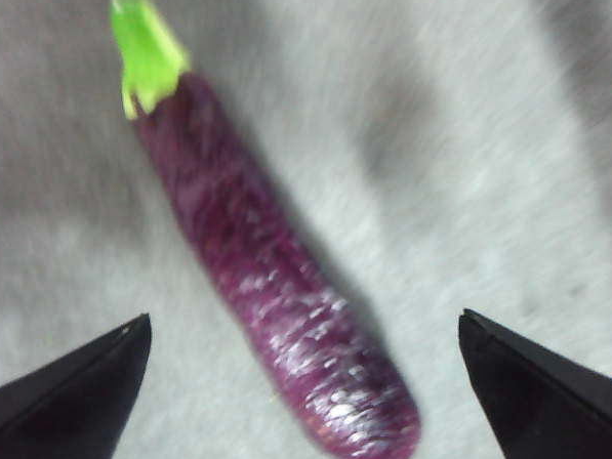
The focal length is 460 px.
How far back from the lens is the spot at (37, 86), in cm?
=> Somewhere near 15.7 centimetres.
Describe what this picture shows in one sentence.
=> A long purple eggplant with a bright green stem end lies on a gray surface, with the dark tips of a gripper at the lower left and lower right edges.
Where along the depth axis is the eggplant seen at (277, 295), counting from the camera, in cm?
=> I'd say 15.0 centimetres.
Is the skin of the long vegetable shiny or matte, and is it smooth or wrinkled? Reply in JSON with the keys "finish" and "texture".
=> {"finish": "shiny", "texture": "wrinkled"}
